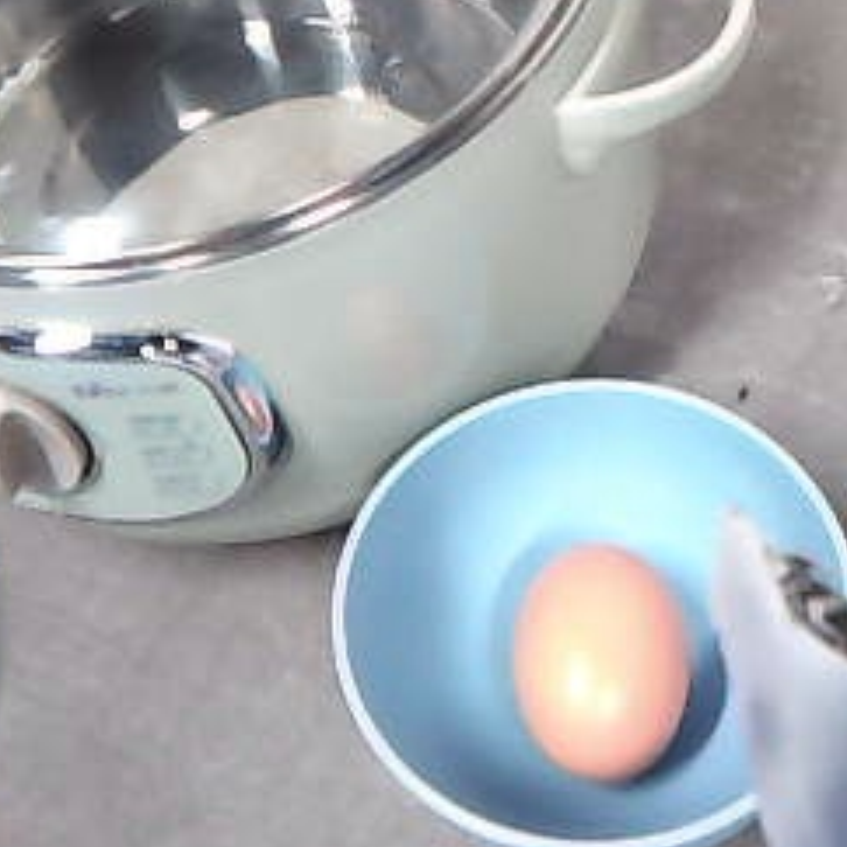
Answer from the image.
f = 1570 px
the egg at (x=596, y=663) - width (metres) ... 0.041
